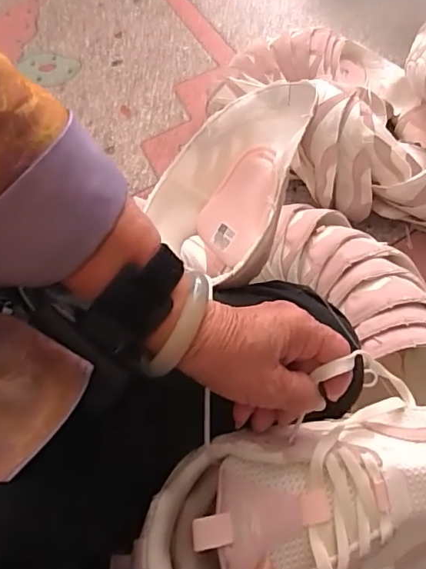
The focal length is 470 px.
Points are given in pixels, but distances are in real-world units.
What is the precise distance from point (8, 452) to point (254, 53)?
792 millimetres

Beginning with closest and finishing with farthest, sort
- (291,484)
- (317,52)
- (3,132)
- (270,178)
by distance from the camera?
(3,132)
(291,484)
(270,178)
(317,52)

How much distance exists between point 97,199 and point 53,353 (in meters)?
0.093

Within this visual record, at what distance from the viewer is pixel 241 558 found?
0.333 meters

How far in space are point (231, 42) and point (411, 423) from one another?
1003mm

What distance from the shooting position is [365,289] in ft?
1.933

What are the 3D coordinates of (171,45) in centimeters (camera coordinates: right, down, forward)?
(-10.8, -60.0, 108.9)

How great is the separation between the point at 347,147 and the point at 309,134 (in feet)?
0.216

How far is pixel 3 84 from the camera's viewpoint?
240mm

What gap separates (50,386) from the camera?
31.3 cm

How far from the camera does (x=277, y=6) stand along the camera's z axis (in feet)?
3.587

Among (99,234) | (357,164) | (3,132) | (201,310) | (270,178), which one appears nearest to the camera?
(3,132)

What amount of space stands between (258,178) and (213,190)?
5.8 centimetres

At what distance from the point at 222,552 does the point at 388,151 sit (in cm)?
56.3

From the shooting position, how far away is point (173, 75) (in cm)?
104.3

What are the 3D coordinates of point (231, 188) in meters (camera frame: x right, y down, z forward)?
(0.020, -0.106, 0.488)

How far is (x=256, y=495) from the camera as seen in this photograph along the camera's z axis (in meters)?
0.339

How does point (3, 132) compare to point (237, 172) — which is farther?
point (237, 172)

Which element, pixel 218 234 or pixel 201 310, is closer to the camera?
pixel 201 310

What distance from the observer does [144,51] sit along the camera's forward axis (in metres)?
1.073

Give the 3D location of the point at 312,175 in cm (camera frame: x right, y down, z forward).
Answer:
(17.2, -19.0, 77.1)

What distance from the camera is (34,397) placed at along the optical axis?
1.013 ft

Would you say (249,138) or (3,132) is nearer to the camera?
(3,132)
